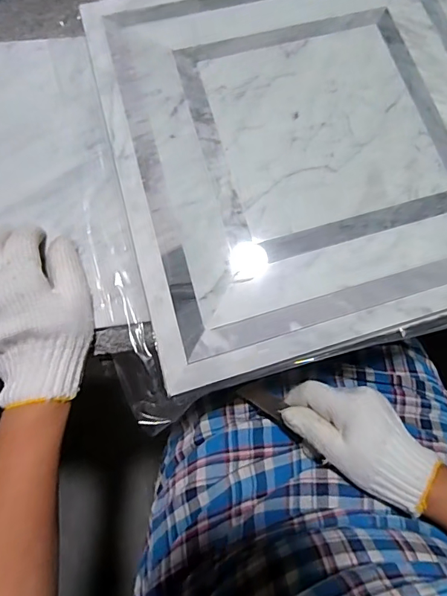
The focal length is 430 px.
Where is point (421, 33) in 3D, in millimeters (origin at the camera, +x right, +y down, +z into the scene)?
(215, -287, 413)

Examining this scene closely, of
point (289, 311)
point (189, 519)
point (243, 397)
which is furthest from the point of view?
point (243, 397)

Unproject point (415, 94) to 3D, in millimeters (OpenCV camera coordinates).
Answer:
(196, -207, 398)

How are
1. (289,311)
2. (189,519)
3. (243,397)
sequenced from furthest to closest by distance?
(243,397)
(189,519)
(289,311)

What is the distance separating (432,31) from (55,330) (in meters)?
0.476

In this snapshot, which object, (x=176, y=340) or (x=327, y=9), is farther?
(x=327, y=9)

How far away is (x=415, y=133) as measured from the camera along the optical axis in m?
0.391

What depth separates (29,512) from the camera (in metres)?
0.302

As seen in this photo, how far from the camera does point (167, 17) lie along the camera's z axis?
417 millimetres

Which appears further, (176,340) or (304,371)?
(304,371)

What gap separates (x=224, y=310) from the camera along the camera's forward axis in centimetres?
36.7

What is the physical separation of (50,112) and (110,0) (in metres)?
0.140

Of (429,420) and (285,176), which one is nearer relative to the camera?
(285,176)

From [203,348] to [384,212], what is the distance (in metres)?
0.199

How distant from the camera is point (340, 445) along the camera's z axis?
390 mm

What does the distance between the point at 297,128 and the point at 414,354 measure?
28.5 cm

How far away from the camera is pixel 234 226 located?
1.240ft

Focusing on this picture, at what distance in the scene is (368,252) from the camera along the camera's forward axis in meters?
0.371

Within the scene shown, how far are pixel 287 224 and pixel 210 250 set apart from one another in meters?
0.072

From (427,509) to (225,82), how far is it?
0.418 meters

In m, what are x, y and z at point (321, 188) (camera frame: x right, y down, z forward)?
(0.091, -0.103, 0.379)

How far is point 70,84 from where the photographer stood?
1.354 ft

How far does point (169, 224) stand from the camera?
37.7cm
